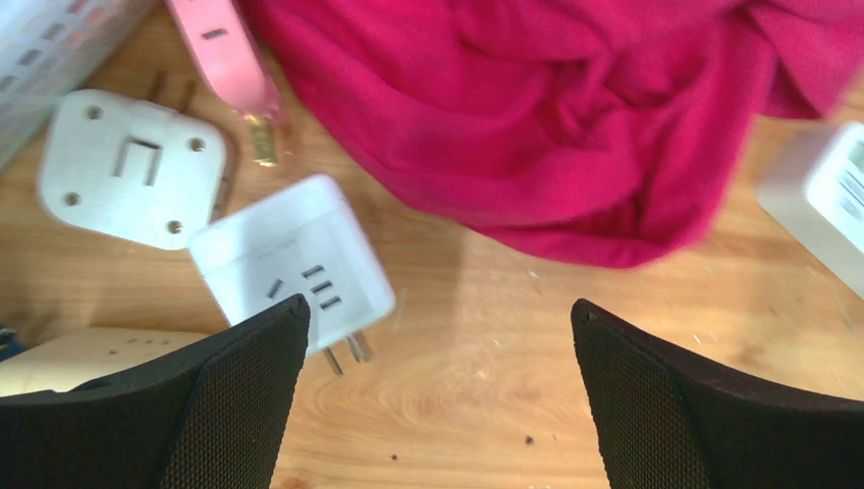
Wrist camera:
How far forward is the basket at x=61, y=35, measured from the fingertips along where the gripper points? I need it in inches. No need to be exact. Estimated 2 in.
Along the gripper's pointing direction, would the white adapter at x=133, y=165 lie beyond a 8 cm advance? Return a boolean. False
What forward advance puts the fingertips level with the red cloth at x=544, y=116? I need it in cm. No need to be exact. Close to 10 cm.
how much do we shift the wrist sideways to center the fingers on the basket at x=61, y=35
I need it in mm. Just about 117 mm to the left.
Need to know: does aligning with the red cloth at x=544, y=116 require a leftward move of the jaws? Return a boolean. False
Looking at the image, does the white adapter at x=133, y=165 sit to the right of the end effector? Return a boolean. False
